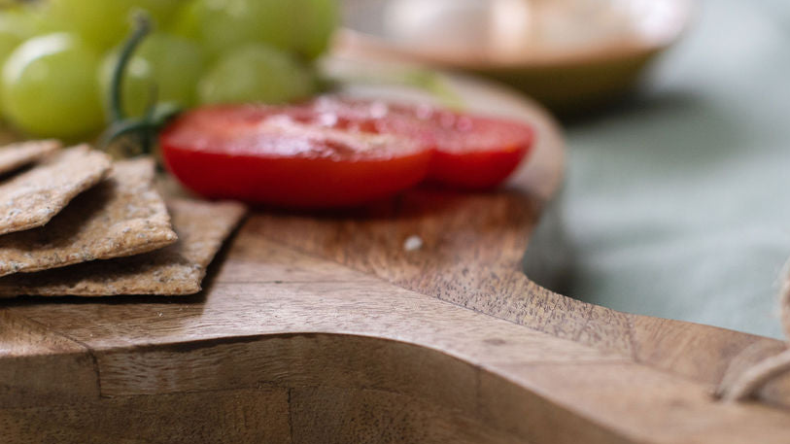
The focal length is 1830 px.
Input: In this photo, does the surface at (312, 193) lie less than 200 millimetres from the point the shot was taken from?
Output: Nope.
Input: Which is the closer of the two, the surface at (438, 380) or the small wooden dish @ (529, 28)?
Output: surface at (438, 380)
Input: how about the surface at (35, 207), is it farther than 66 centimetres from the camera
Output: Nope.
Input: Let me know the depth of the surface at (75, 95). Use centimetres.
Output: 33.1
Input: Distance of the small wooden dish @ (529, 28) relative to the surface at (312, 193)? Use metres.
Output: 0.133
